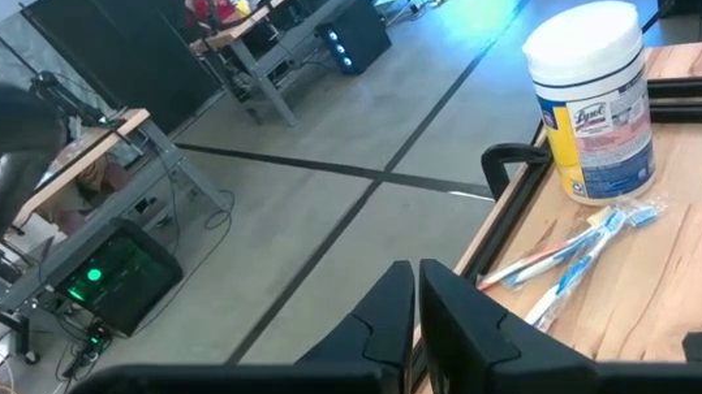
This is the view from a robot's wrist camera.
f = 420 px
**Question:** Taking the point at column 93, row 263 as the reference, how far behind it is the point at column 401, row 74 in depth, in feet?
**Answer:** 2.7 feet.

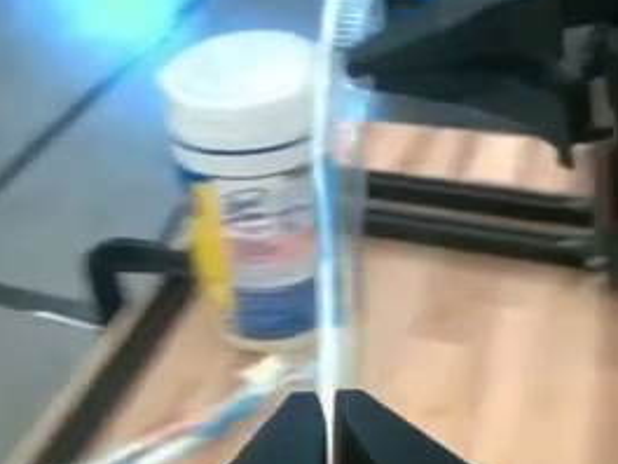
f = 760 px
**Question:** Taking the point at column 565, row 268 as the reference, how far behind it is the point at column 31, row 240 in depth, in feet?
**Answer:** 5.2 feet.

